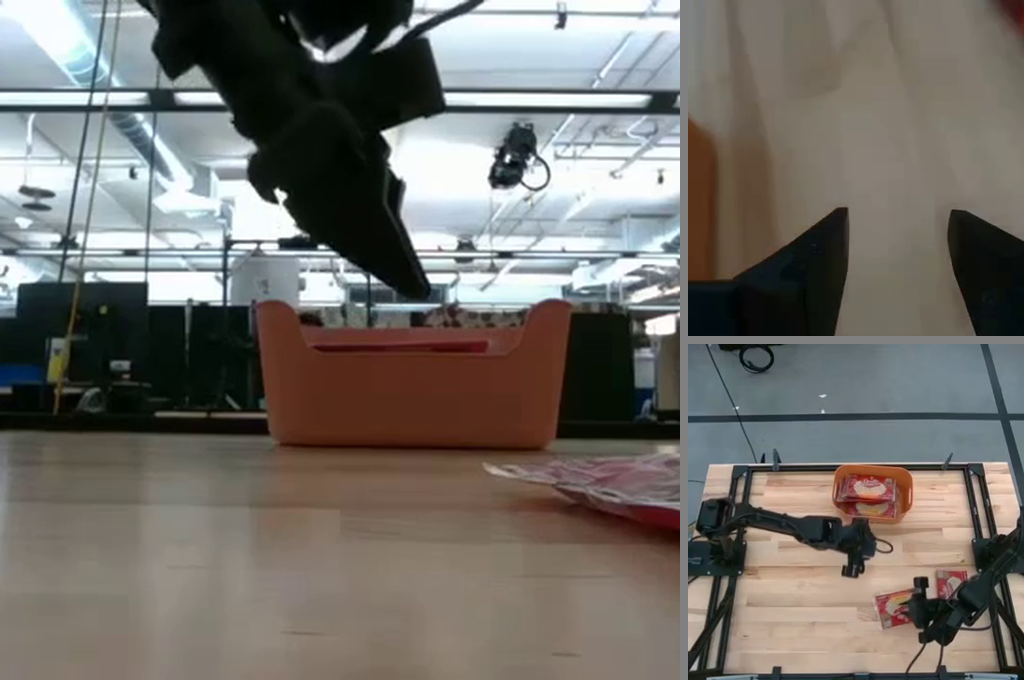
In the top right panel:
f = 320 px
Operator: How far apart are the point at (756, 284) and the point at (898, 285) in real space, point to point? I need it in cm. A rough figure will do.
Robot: 15 cm.
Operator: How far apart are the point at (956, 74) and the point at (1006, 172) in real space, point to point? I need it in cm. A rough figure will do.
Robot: 8 cm.
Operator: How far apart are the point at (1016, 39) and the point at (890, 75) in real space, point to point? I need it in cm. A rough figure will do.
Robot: 9 cm.
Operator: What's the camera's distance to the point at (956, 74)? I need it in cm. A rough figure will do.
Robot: 21 cm.
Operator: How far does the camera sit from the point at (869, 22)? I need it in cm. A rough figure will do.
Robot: 24 cm.
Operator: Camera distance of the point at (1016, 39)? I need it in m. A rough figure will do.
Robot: 0.21 m.
